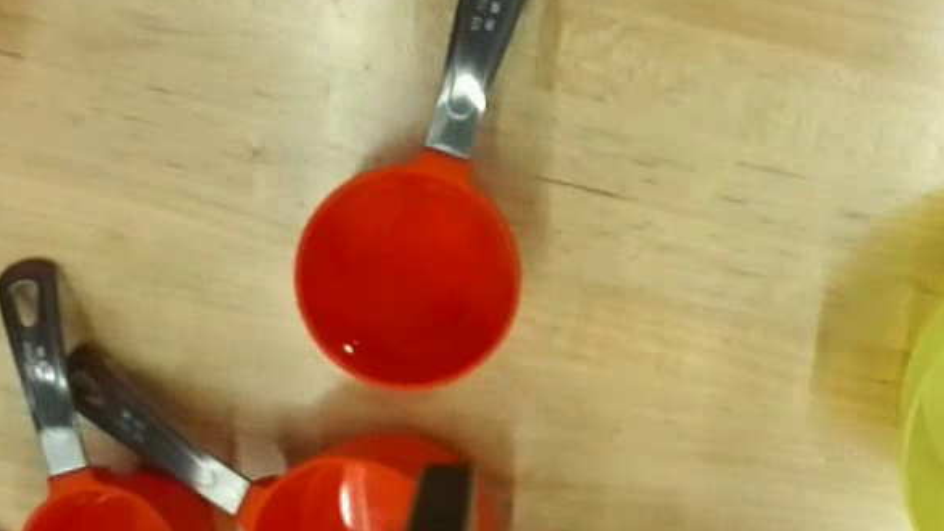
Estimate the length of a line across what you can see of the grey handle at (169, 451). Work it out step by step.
Physical size: about 6.9 cm
Edges: (71, 365), (238, 511)
Size in pixels = sqrt((238 - 71)^2 + (511 - 365)^2) = 222 px
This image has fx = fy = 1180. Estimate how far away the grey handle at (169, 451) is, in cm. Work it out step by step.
Depth = focal length * physical size / size in pixels = 1180 * 6.9 / 222 = 36.7 cm
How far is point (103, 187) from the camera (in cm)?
35.9
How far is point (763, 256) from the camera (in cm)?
36.5
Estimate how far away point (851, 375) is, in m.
0.38
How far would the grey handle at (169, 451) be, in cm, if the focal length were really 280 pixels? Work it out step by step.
Depth = focal length * physical size / size in pixels = 280 * 6.9 / 222 = 8.7 cm
